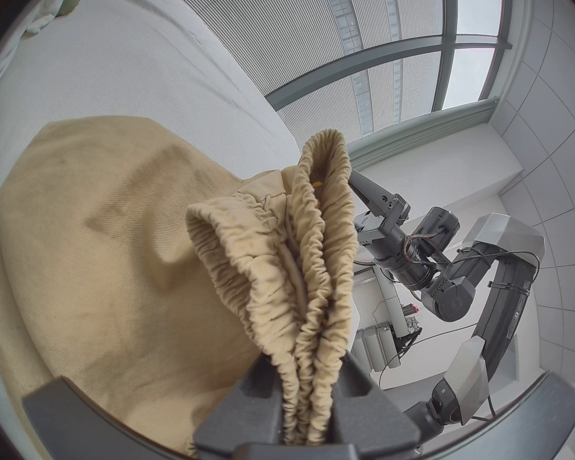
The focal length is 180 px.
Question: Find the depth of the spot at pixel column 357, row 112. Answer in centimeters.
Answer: 130.9 centimeters

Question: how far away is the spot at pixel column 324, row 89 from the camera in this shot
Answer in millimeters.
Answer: 1085 millimeters

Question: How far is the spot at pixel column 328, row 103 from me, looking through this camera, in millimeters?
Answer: 1203 millimeters

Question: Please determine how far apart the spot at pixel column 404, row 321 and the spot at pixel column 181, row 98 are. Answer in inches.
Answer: 101.2 inches

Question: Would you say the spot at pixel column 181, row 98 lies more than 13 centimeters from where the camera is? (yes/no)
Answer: Yes

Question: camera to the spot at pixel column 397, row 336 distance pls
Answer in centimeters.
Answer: 171.2 centimeters

